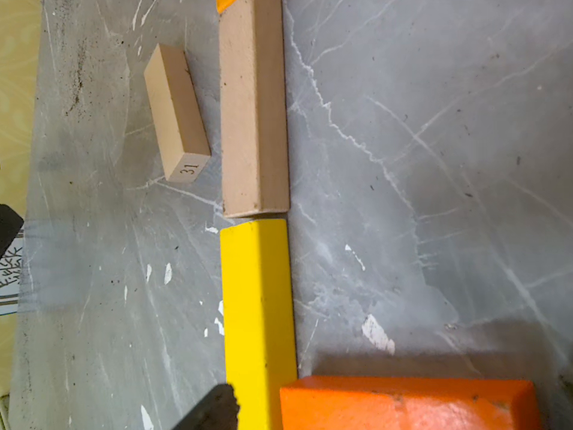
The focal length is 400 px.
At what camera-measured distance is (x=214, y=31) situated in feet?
0.769

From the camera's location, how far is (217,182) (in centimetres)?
22.7

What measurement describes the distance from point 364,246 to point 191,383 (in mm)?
148

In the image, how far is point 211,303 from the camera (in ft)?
0.751

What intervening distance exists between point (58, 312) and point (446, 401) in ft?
1.478

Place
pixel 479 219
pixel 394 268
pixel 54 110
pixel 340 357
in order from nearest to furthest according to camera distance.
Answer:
pixel 479 219 → pixel 394 268 → pixel 340 357 → pixel 54 110

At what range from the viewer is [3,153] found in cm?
65.0

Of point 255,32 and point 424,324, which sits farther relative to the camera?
point 255,32

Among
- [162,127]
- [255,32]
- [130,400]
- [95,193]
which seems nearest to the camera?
[255,32]

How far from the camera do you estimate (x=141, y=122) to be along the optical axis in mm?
316

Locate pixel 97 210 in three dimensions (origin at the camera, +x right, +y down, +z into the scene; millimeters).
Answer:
(-150, -6, 387)

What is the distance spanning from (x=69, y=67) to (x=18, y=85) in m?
0.198

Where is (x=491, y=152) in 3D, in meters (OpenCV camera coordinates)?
(0.057, -0.016, 0.102)

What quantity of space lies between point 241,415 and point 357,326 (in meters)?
0.061

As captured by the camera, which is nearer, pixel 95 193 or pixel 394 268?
pixel 394 268

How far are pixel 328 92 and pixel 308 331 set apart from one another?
87mm

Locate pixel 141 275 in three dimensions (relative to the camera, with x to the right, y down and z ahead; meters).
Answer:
(-0.091, 0.036, 0.305)

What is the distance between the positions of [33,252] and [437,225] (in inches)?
22.69

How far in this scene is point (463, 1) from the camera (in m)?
0.107

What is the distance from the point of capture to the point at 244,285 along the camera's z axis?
0.561 ft

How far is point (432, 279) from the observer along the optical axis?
11.8cm

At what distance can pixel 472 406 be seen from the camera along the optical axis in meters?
0.093

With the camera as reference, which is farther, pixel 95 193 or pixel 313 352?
pixel 95 193
